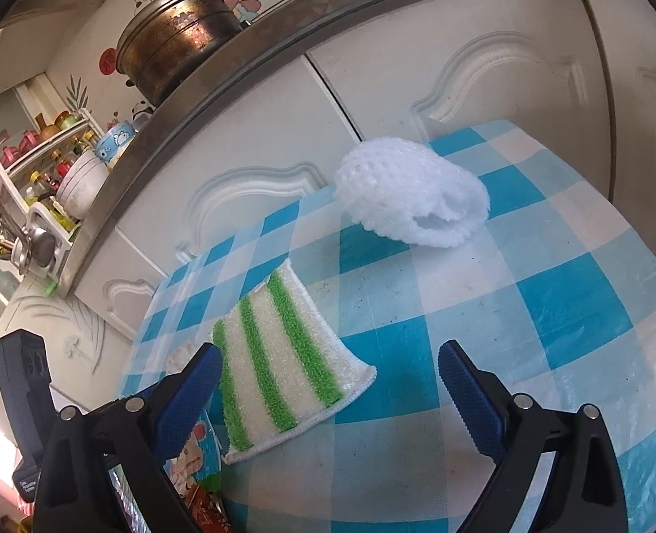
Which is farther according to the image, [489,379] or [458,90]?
[458,90]

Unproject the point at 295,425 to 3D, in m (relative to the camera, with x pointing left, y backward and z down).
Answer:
(0.016, -0.121, 0.079)

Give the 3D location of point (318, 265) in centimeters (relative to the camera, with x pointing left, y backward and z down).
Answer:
(0.8, -23.5, -0.1)

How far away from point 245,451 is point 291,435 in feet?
0.098

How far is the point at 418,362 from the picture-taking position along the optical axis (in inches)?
5.26

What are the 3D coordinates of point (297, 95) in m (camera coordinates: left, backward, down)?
(0.035, -0.262, -0.189)

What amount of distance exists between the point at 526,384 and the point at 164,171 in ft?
1.424

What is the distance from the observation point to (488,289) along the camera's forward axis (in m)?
0.138

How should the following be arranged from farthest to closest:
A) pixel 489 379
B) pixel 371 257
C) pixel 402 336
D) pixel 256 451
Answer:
1. pixel 371 257
2. pixel 402 336
3. pixel 256 451
4. pixel 489 379

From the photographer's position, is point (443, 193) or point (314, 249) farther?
point (314, 249)

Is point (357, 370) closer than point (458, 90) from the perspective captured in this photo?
Yes

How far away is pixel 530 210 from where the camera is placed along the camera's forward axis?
0.152 meters

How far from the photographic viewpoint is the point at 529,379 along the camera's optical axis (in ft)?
0.310

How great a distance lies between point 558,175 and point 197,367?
0.861 feet

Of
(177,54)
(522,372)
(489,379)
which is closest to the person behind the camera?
(489,379)

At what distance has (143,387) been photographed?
259mm

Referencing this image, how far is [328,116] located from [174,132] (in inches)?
7.24

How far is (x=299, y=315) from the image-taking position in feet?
0.560

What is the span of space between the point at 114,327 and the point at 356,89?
933mm

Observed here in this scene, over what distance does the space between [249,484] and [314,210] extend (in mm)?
268

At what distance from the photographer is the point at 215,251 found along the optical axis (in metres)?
0.393

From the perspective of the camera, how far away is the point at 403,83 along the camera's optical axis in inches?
9.74

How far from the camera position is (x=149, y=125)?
0.248 m
